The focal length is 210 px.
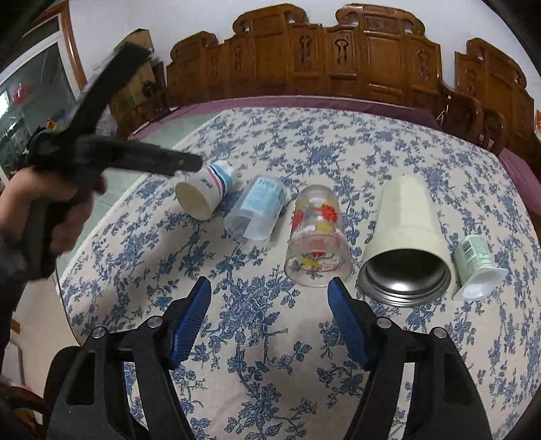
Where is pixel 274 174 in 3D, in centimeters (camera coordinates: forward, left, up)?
(35.7, -1.0, 9.4)

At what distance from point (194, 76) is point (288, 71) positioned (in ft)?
2.73

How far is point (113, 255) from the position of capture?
296mm

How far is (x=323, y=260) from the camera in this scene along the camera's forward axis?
232 millimetres

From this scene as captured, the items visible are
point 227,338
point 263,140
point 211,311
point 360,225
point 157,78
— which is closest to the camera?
point 227,338

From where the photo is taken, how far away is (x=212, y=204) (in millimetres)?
285

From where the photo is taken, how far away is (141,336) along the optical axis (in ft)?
0.20

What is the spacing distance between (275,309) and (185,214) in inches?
8.71

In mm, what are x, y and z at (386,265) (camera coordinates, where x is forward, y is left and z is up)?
(186, -119, -38)

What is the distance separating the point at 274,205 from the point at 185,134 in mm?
546

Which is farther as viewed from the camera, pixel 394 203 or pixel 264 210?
pixel 264 210

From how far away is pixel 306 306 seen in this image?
0.20 m

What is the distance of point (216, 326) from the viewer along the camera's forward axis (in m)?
0.20

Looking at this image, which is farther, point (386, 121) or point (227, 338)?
point (386, 121)

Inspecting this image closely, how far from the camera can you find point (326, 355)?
0.17 m

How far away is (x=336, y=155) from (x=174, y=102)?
1835 mm

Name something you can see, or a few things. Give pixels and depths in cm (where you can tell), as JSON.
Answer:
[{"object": "blue label", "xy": [263, 194], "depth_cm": 24.7}, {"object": "striped white paper cup", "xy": [204, 194], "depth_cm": 27.5}, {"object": "blue floral tablecloth", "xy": [257, 321], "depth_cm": 20.0}, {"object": "cream steel-lined tumbler", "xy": [405, 240], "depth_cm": 13.4}, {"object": "small green-labelled cup", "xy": [476, 267]}]

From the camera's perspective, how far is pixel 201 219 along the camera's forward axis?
12.09 inches
